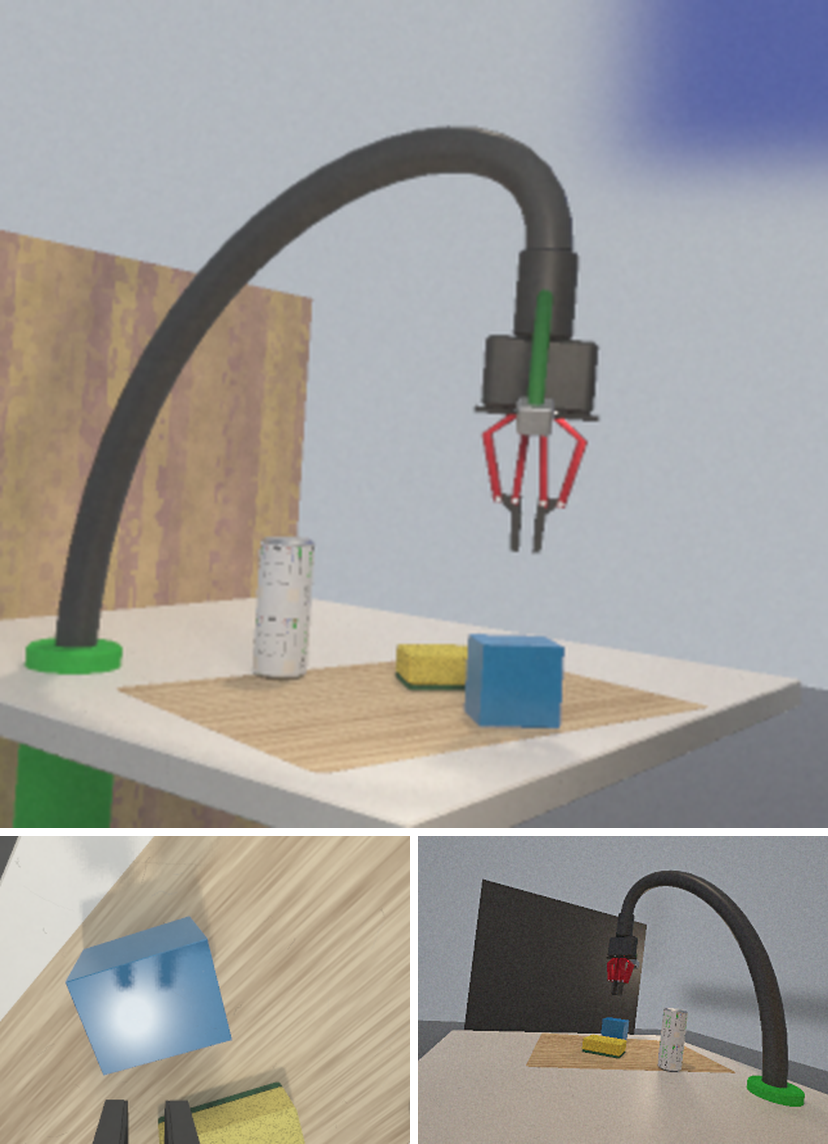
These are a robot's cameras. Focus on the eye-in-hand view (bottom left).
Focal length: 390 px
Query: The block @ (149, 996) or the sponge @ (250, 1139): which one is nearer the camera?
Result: the block
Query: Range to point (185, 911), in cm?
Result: 24.4 centimeters
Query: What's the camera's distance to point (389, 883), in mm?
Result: 261 millimeters
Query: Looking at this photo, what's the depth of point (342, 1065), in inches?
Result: 11.9 inches
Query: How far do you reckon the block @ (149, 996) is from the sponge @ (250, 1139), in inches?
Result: 5.6 inches
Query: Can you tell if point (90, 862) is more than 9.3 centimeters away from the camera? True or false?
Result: true
